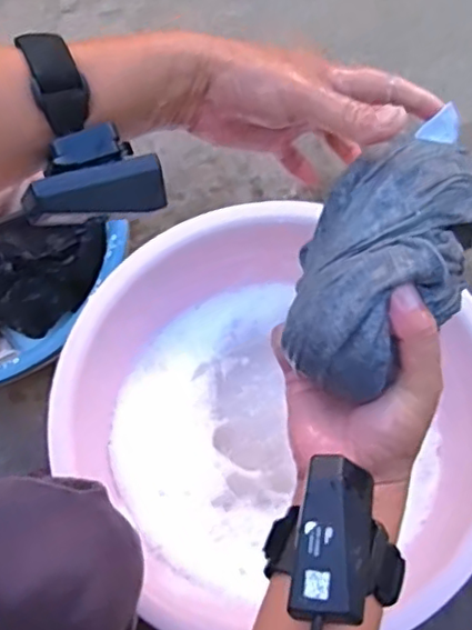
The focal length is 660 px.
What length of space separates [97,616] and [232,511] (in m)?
0.369

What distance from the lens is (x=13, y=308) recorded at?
0.837 m

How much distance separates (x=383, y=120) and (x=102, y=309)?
0.432m

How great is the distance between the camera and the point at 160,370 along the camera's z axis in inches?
31.12

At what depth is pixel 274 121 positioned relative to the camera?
1.247 ft

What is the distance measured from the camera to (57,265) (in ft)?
2.707

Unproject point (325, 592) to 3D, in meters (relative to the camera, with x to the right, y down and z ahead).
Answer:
(0.039, 0.120, 0.286)

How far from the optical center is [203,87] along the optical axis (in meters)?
0.372

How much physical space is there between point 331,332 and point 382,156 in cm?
11.1

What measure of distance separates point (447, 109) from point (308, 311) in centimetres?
14.9

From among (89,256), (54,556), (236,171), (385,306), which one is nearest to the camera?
(385,306)

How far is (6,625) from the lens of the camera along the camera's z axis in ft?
1.163

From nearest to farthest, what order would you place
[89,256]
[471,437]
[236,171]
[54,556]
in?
[54,556] < [471,437] < [89,256] < [236,171]

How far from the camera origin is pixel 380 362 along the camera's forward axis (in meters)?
0.337

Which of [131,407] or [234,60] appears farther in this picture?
[131,407]

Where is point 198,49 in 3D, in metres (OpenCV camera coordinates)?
(-0.020, -0.144, 0.361)

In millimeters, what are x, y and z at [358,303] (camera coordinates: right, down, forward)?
(63, -6, 336)

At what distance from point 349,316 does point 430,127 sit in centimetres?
13.4

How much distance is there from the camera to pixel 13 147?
0.342m

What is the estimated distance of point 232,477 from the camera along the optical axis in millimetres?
754

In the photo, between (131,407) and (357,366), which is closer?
(357,366)

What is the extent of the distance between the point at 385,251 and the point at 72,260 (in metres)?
0.563

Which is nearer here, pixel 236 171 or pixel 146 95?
pixel 146 95
